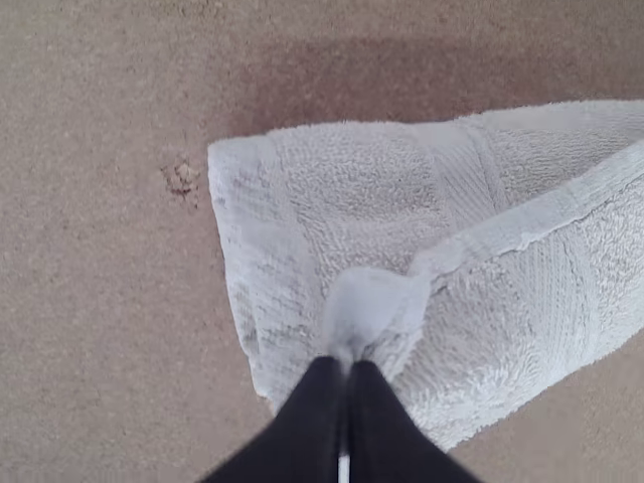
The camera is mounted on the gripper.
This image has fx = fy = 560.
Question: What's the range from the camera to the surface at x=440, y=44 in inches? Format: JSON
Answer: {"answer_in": 8.1}

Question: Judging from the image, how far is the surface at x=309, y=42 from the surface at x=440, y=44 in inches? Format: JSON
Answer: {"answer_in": 2.1}

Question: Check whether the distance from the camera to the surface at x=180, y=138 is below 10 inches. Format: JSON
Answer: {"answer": true}

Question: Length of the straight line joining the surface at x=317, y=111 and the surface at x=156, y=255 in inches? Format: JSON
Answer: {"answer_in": 3.1}

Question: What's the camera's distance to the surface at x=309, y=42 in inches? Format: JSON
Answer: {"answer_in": 7.7}

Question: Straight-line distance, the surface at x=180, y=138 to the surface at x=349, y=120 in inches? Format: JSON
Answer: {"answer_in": 2.5}

